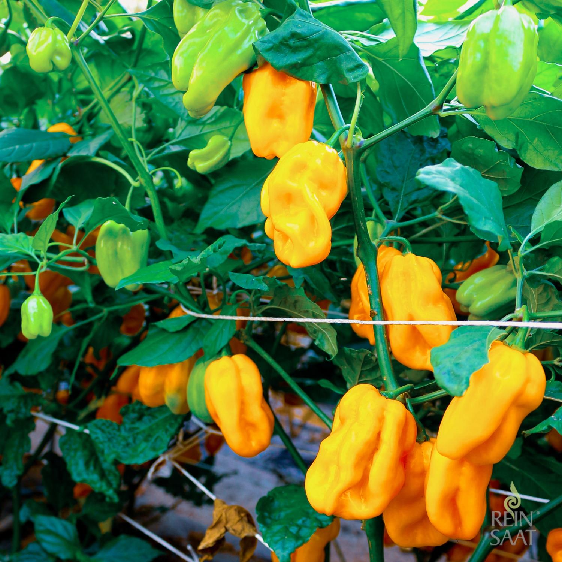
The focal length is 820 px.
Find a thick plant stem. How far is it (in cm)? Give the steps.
Location: (286, 378)
Opposite edges: (242, 332), (330, 427)
Size in the image = √((330 − 242)² + (427 − 332)²) = 129 px
Physical size ≈ 6.7 cm
Distance = focal length × physical size / size in the image = 820 × 6.7 / 129 = 42.6 cm
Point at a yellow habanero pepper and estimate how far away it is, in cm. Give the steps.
Location: (362, 456)
Opposite edges: (336, 514), (385, 398)
Size in the image = √((385 − 336)² + (514 − 398)²) = 126 px
Physical size ≈ 5.3 cm
Distance = focal length × physical size / size in the image = 820 × 5.3 / 126 = 34.5 cm
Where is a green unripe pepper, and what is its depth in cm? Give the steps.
Location: (498, 62)
Opposite edges: (488, 115), (511, 5)
Size in the image = √((511 − 488)² + (115 − 5)²) = 112 px
Physical size ≈ 4.2 cm
Distance = focal length × physical size / size in the image = 820 × 4.2 / 112 = 30.8 cm
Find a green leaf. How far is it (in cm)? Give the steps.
Location: (311, 51)
Opposite edges: (262, 37), (368, 70)
Size in the image = √((368 − 262)² + (70 − 37)²) = 111 px
Physical size ≈ 4.6 cm
Distance = focal length × physical size / size in the image = 820 × 4.6 / 111 = 34.0 cm
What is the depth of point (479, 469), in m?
0.337
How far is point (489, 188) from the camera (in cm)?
33.6
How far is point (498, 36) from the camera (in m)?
0.300
